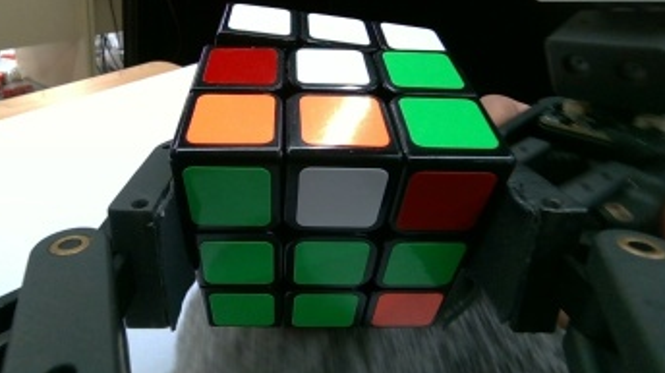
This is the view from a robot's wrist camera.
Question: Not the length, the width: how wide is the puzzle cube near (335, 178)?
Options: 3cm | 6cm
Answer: 6cm

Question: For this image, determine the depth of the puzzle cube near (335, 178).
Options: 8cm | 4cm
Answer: 8cm

